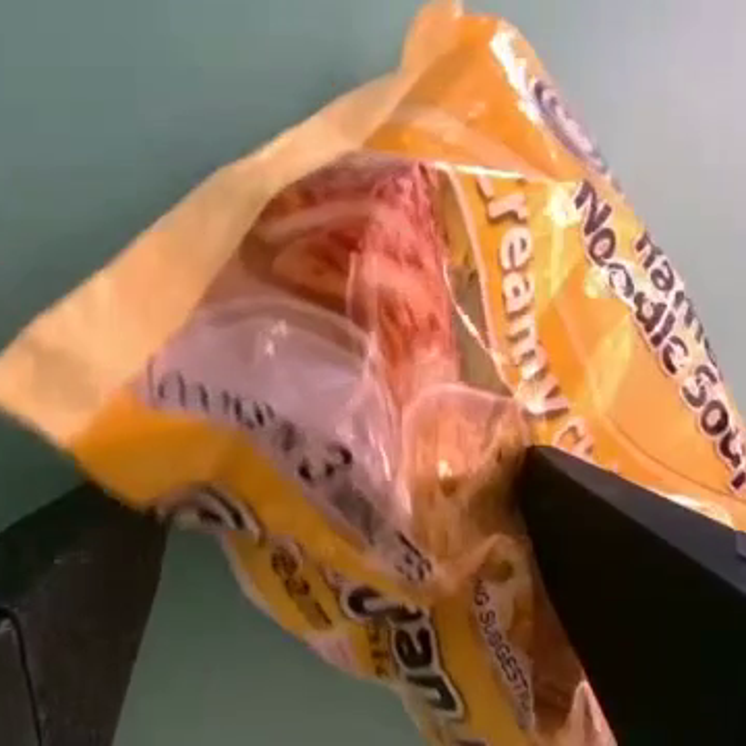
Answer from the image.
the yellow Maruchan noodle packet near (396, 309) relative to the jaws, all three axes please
right 0.1 inches, up 1.3 inches, back 0.4 inches
